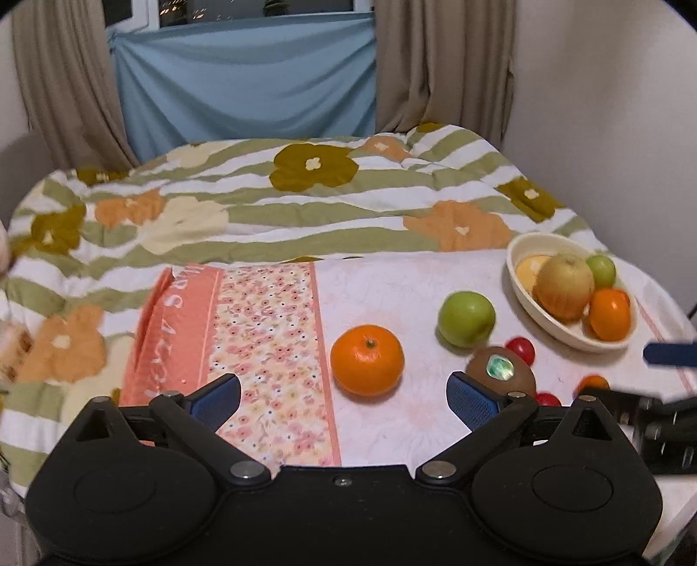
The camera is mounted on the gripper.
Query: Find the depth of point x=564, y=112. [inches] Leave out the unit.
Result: 34.4
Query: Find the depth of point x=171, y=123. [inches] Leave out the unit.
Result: 45.6
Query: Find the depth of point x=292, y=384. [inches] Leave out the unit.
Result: 10.5
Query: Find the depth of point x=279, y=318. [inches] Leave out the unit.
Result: 12.6
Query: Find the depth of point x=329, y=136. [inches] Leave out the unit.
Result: 54.7
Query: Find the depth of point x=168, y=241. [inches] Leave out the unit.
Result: 28.0
